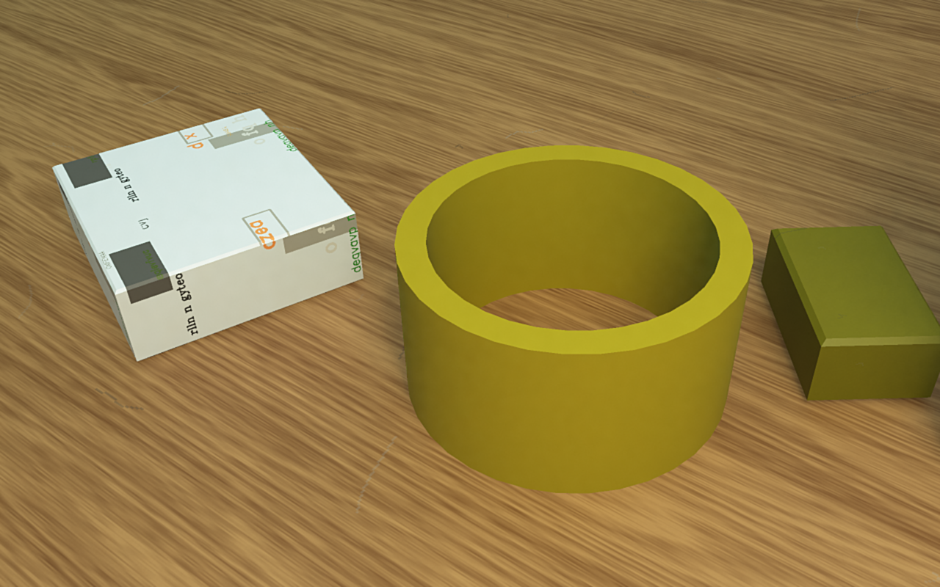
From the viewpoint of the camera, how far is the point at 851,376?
265 mm

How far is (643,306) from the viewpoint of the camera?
30.5 cm

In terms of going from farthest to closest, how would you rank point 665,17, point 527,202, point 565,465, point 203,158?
point 665,17
point 203,158
point 527,202
point 565,465

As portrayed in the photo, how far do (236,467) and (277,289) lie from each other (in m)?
0.066

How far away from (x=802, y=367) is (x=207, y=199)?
188 millimetres

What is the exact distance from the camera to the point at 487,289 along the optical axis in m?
0.306

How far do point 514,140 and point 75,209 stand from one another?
0.167 meters

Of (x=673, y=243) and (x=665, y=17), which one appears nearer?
(x=673, y=243)

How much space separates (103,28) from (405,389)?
0.307 meters

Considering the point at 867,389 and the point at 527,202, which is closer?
the point at 867,389

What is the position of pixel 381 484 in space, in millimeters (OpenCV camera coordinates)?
(-23, 50, 254)

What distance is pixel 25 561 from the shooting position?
9.36 inches

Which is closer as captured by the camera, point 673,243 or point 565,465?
point 565,465

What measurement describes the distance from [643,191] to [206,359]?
13.8cm

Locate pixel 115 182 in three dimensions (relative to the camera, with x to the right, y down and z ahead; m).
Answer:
(-0.116, -0.037, 0.321)

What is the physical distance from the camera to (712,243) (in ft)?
0.853

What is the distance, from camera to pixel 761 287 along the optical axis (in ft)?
1.024

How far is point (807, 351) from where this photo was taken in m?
0.269

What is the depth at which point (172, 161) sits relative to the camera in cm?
33.1

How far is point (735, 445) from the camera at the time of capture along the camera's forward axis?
0.855ft

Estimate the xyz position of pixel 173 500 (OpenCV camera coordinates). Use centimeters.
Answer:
(-7.6, 5.3, 25.1)

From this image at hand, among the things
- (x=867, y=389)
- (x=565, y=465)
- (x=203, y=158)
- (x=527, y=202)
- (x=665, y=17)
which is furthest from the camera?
(x=665, y=17)

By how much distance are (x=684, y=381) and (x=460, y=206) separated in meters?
0.083
